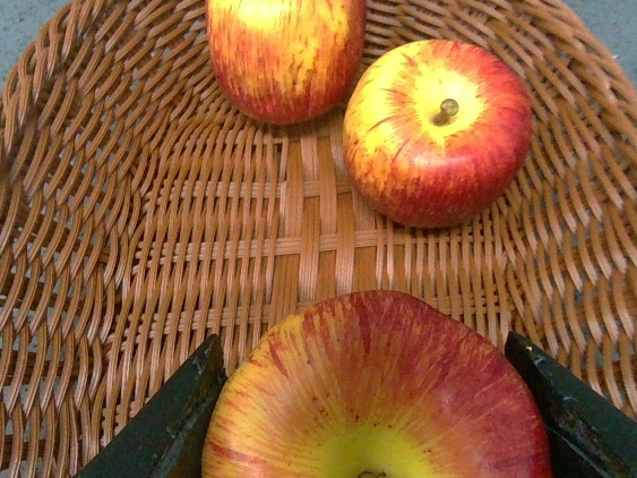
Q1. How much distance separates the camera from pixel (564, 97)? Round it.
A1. The depth is 19 centimeters.

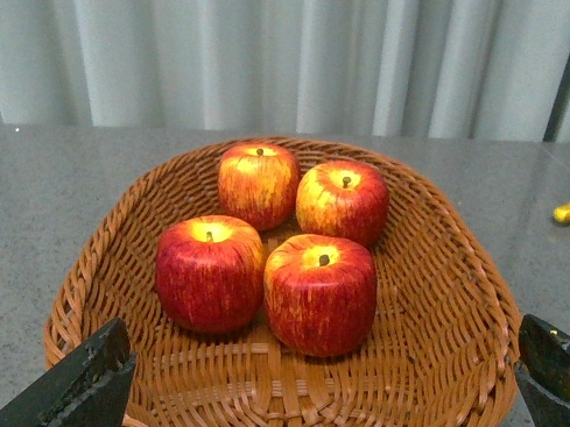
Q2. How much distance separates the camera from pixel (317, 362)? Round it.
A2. The depth is 27 centimeters.

